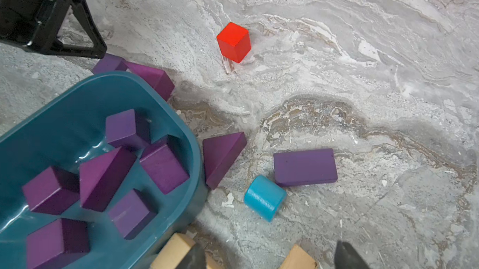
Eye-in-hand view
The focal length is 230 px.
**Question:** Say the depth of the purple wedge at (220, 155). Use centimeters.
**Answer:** Somewhere near 22.7 cm.

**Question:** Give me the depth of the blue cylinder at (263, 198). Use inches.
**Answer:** Looks like 8.2 in.

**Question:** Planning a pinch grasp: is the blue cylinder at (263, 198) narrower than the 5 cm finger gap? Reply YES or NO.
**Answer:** YES

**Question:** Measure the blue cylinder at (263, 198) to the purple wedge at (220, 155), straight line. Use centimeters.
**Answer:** Estimated: 5.7 cm.

